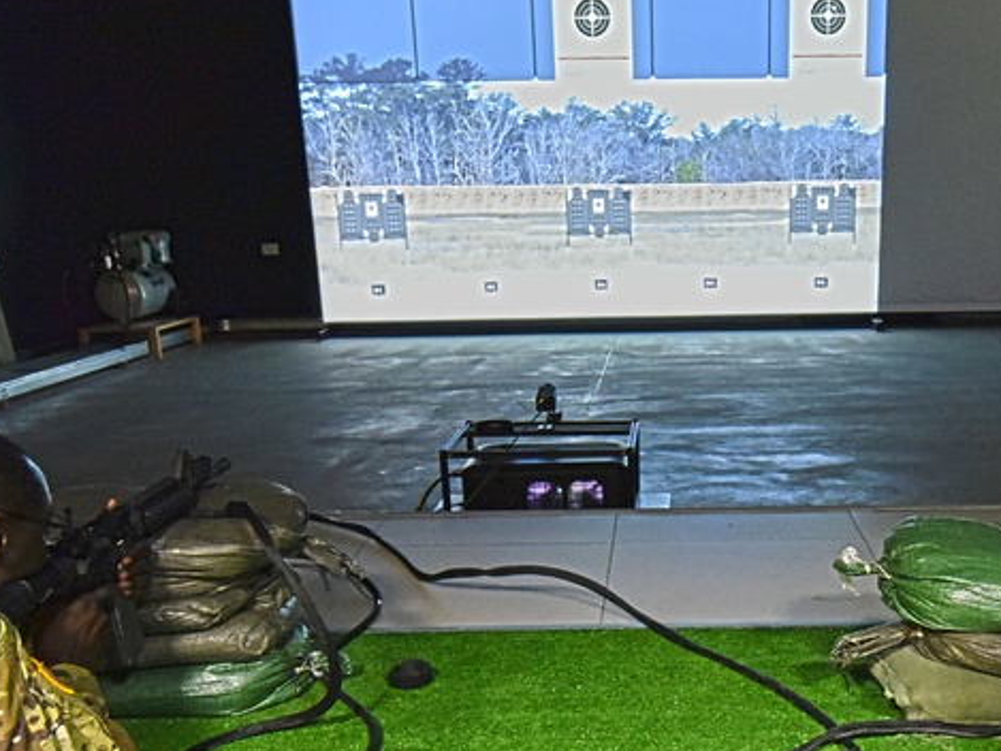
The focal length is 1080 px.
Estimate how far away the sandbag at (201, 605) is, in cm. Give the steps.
Edge pixels: (137, 614), (280, 586)
True size ≈ 30.3 cm
Size in pixels = √((280 - 137)² + (614 - 586)²) = 146 px
Depth = focal length × true size / size in pixels = 1080 × 30.3 / 146 = 224.1 cm
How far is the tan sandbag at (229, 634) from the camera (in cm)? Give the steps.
Edge pixels: (139, 668), (299, 606)
True size ≈ 36.1 cm
Size in pixels = √((299 - 139)² + (668 - 606)²) = 172 px
Depth = focal length × true size / size in pixels = 1080 × 36.1 / 172 = 226.7 cm
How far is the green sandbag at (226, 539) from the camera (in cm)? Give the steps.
Edge pixels: (145, 561), (308, 511)
True size ≈ 35.3 cm
Size in pixels = √((308 - 145)² + (561 - 511)²) = 170 px
Depth = focal length × true size / size in pixels = 1080 × 35.3 / 170 = 224.3 cm
